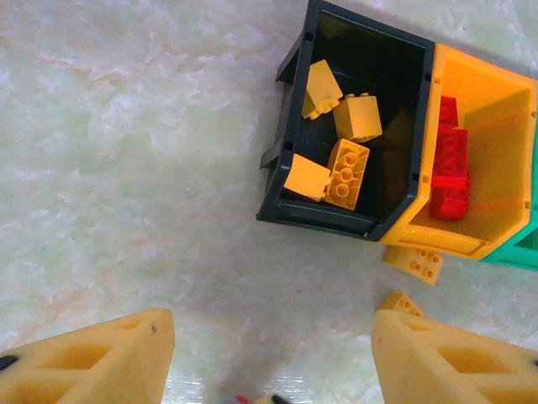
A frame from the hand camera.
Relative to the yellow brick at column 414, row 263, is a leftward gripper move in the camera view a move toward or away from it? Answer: Away from.
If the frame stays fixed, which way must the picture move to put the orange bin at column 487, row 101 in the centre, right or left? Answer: Left.
